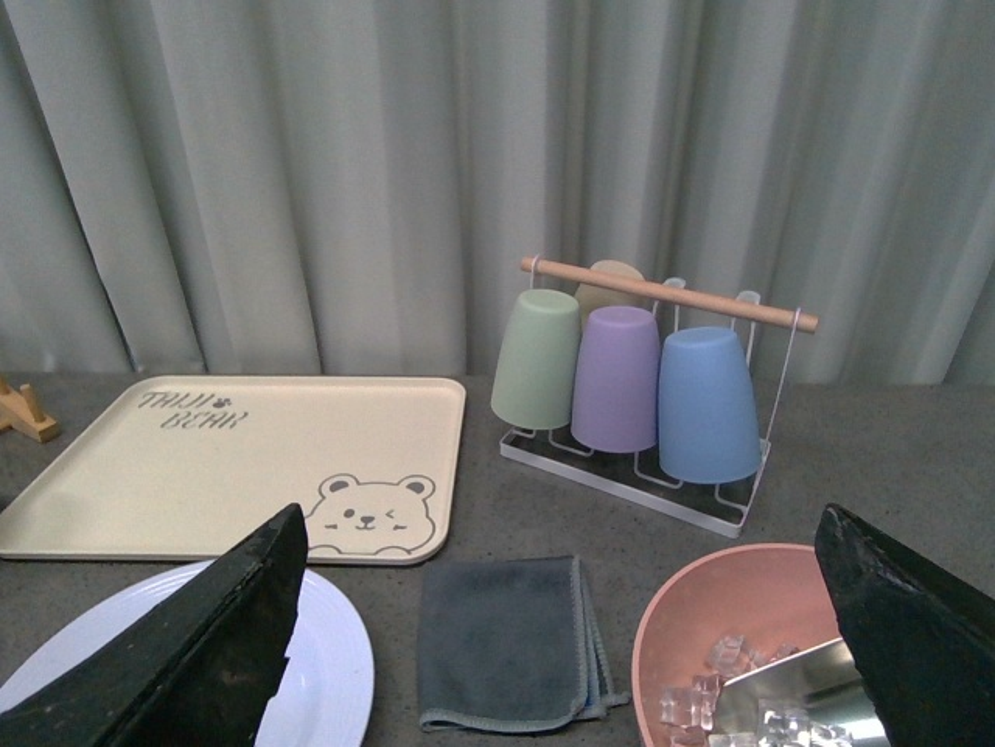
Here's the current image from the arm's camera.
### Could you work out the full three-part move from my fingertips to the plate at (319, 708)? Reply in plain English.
Roughly 11.4 cm to the left, 27.8 cm down and 14.1 cm forward.

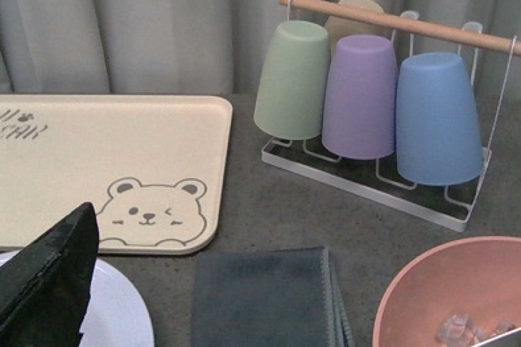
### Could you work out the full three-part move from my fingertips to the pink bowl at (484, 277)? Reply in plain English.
Roughly 15.2 cm to the right, 22.8 cm down and 18.4 cm forward.

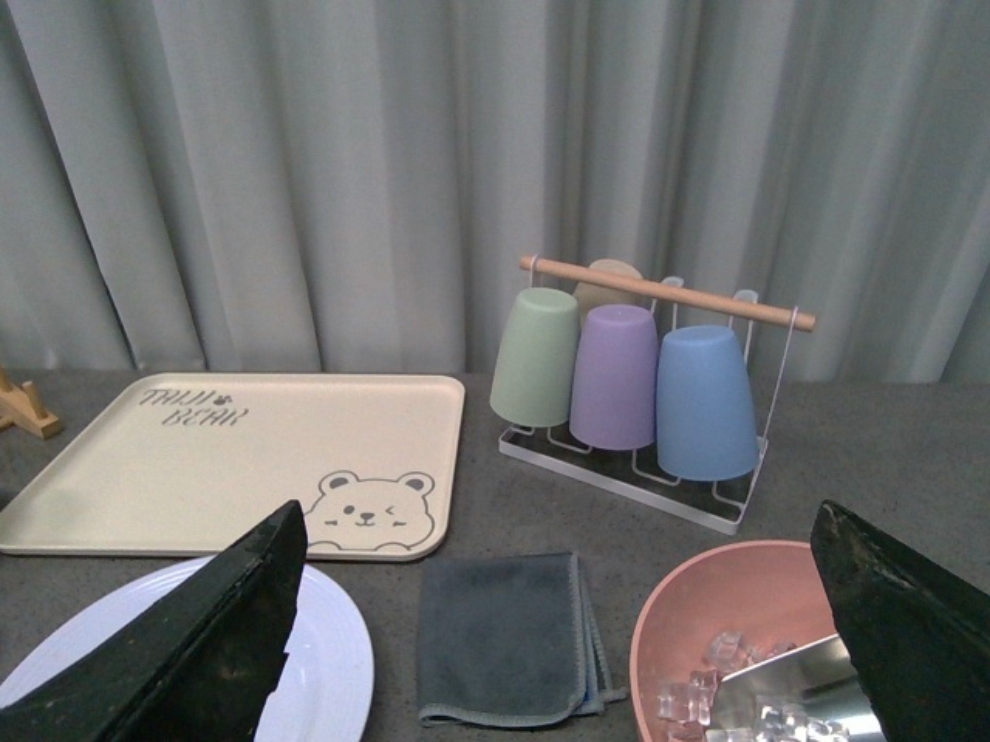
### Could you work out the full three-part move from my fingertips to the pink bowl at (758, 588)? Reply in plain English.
Roughly 15.2 cm to the right, 22.9 cm down and 18.5 cm forward.

